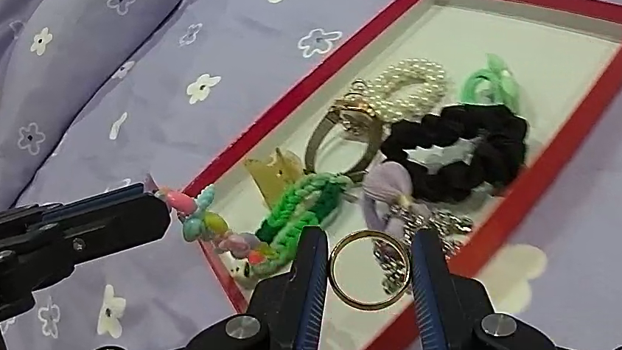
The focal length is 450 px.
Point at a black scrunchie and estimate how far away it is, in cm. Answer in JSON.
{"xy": [500, 134], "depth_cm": 23.6}
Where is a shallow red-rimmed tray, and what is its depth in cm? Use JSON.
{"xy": [570, 51], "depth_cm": 28.0}
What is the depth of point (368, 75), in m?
0.36
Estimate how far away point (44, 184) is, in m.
0.49
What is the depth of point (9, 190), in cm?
49.3
